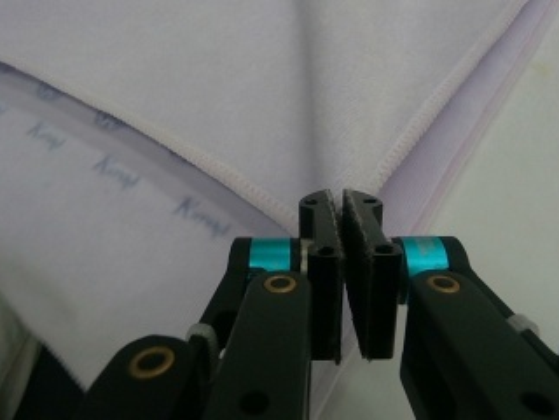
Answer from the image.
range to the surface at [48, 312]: 14.8 cm.
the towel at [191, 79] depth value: 18.9 cm.
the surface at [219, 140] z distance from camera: 16.1 cm.
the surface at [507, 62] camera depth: 17.0 cm.
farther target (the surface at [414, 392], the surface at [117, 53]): The surface at [117, 53].
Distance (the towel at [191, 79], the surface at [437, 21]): 12.2 cm.
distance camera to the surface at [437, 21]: 17.6 cm.
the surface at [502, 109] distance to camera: 15.6 cm.
